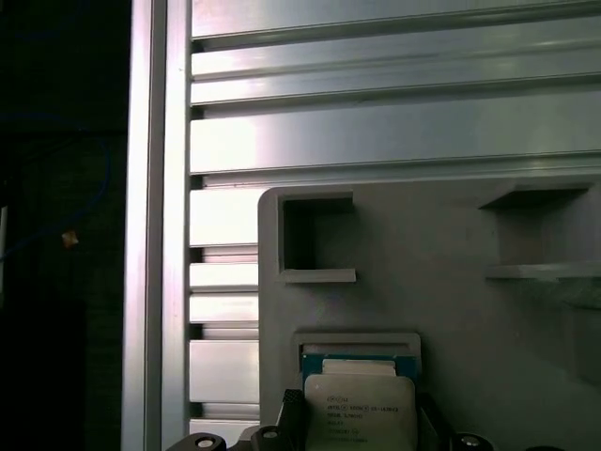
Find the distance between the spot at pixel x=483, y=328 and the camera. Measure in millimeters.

166 mm

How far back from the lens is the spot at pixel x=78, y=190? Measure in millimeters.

1121 mm

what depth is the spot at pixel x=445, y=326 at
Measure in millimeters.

166 mm

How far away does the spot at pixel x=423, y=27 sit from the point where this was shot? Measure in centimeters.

19.2 cm

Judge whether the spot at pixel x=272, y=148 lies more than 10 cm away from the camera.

Yep

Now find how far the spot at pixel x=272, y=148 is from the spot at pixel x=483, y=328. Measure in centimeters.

13.1 cm

